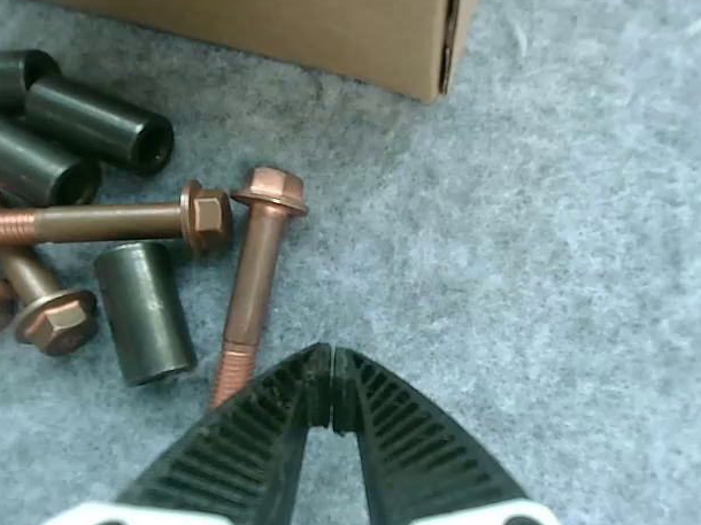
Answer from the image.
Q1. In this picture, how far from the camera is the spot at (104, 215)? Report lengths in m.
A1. 0.138 m or so.

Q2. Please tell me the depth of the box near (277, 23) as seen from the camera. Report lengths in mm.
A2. 133 mm from the camera.

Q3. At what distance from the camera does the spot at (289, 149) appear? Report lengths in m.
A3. I'd estimate 0.149 m.

